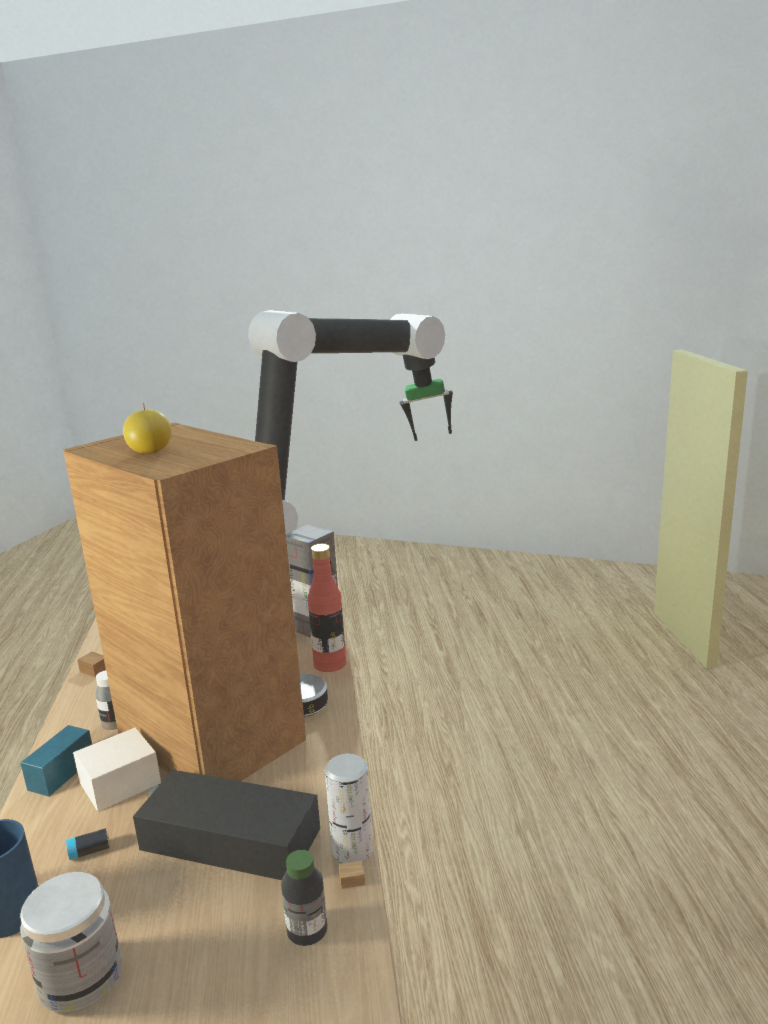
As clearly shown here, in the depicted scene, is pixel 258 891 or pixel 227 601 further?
pixel 227 601

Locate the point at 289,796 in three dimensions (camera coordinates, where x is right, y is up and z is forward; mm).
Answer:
(-124, -374, 1057)

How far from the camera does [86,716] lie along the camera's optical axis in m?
1.356

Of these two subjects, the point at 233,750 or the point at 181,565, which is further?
the point at 233,750

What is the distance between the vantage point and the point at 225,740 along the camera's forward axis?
44.87 inches

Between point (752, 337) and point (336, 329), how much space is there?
95.60 inches

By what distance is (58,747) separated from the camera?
119.3 centimetres

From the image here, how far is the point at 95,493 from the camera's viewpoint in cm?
110.2

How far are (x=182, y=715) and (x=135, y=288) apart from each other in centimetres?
376.0

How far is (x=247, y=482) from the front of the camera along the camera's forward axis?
107.5 centimetres

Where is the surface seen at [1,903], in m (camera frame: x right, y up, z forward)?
(-0.438, -0.448, 0.921)

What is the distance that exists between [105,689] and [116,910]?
15.83 inches

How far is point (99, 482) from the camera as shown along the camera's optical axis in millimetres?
1083

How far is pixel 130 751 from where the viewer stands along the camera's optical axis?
1167mm

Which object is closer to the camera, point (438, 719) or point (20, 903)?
point (20, 903)

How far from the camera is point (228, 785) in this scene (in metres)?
1.084

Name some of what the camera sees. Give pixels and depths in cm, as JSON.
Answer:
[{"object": "can", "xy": [349, 808], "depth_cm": 98.0}]

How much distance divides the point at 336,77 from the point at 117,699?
10.784ft
